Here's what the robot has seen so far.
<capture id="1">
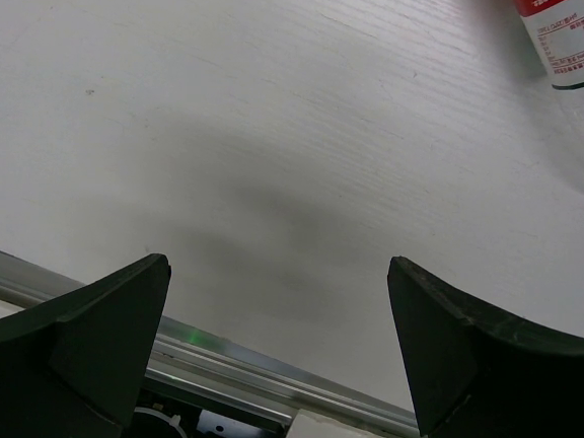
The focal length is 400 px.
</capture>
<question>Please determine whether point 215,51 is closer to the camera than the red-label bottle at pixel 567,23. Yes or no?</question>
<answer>No</answer>
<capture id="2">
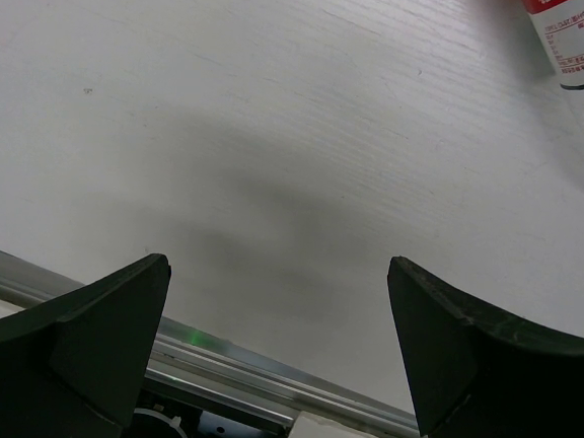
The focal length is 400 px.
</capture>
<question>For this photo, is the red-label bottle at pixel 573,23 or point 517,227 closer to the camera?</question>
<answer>The red-label bottle at pixel 573,23</answer>
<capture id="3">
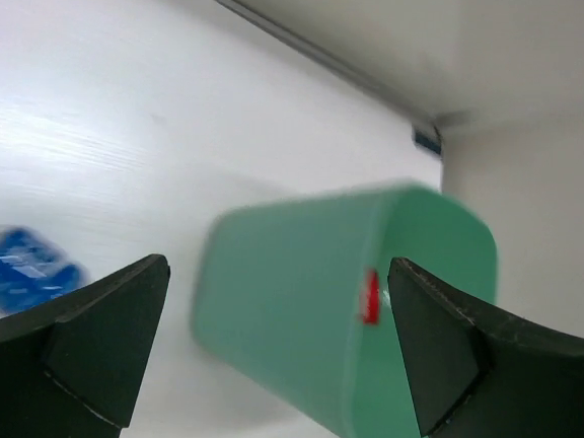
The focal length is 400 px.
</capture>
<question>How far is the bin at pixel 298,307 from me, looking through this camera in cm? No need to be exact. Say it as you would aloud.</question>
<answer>Thirty centimetres</answer>
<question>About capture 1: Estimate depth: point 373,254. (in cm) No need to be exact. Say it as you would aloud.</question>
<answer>Twenty-five centimetres</answer>
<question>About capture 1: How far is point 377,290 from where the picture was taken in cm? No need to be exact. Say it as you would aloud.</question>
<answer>Twenty-six centimetres</answer>
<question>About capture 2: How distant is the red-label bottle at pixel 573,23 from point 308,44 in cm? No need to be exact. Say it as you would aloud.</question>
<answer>Twelve centimetres</answer>
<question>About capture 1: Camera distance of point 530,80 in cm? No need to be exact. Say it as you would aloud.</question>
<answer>Twenty-one centimetres</answer>
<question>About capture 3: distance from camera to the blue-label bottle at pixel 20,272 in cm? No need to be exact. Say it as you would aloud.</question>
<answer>Thirty centimetres</answer>
